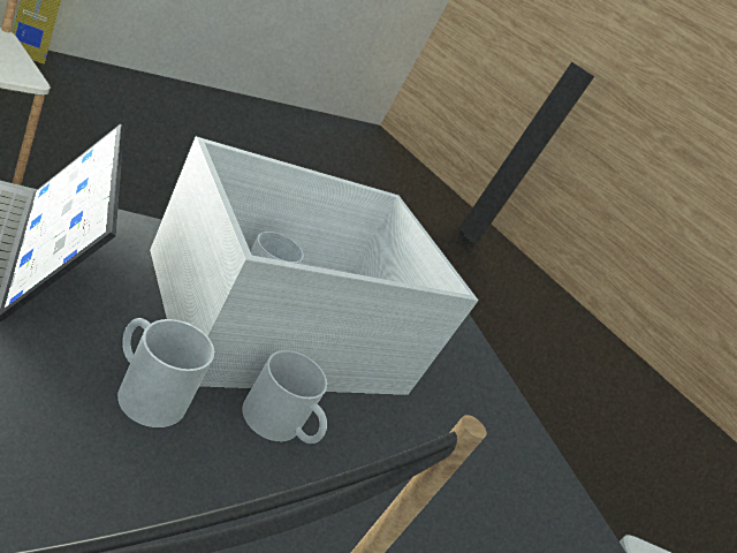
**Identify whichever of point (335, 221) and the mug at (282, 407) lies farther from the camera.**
point (335, 221)

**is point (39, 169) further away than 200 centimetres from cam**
yes

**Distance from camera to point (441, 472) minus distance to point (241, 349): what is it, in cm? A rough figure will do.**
-38 centimetres

